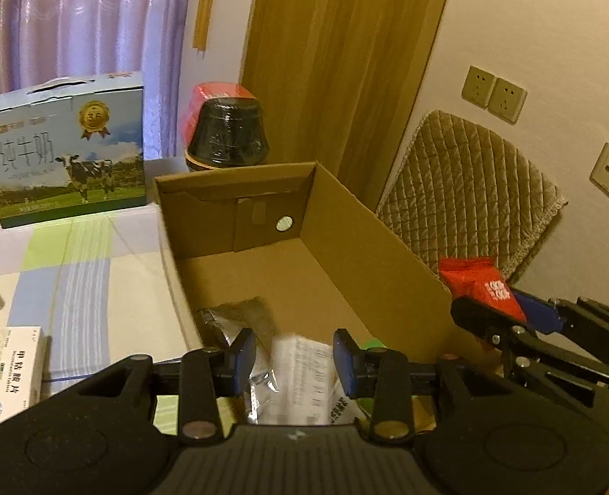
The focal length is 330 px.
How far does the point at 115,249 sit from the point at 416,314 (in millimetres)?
400

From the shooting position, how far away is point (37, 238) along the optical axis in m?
0.384

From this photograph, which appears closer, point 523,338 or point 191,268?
point 523,338

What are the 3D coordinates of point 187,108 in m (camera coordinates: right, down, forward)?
(-0.197, -0.237, 0.496)

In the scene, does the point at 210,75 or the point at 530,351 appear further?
the point at 210,75

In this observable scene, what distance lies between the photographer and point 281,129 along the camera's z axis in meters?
0.722

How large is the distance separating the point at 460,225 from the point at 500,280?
59.4 cm

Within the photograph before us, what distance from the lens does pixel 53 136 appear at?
0.344 m

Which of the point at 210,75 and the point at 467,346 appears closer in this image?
the point at 467,346

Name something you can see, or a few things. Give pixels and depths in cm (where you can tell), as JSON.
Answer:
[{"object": "white medicine box", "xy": [12, 372]}, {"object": "open cardboard box", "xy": [390, 258], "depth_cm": 34.2}, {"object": "black wrapped jar", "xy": [228, 130], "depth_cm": 43.7}, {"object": "white printed packet", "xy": [307, 377]}, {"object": "milk carton case", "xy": [65, 152], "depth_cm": 36.9}, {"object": "dark foil packet", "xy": [236, 315]}]

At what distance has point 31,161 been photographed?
0.344m

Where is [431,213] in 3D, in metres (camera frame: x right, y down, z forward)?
(0.318, -0.087, 0.780)

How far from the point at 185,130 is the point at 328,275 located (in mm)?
324

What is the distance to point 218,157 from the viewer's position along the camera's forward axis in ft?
1.483

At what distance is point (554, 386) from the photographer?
0.302 ft

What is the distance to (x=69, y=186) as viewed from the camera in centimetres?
40.4

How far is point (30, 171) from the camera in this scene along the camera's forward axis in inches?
13.85

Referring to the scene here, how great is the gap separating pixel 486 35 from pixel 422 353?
0.756 meters
